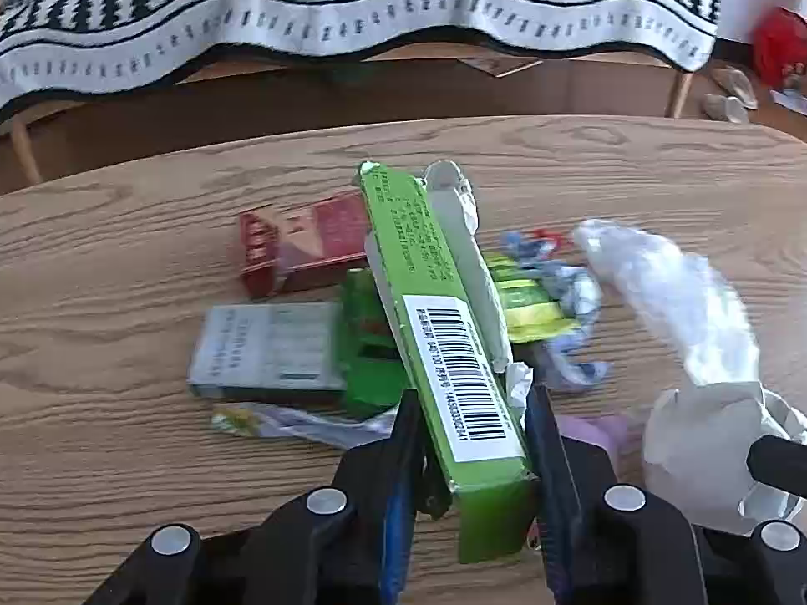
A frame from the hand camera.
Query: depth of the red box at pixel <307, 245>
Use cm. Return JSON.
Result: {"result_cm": 28.5}
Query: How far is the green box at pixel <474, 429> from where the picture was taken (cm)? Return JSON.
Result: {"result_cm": 9.5}
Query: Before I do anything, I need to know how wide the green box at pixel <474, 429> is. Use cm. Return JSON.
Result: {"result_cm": 1.7}
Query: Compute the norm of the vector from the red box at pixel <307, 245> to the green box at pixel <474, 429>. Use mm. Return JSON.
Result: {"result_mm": 217}
